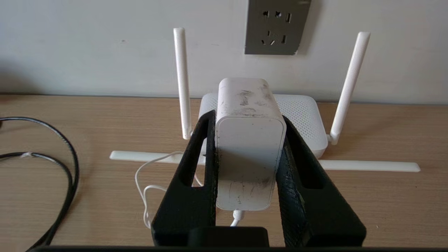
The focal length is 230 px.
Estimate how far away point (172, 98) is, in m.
0.438
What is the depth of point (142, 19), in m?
0.339
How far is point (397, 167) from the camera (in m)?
0.321
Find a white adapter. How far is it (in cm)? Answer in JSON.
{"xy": [251, 124], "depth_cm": 9.1}
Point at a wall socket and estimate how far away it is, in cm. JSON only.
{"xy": [275, 16], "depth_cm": 29.6}
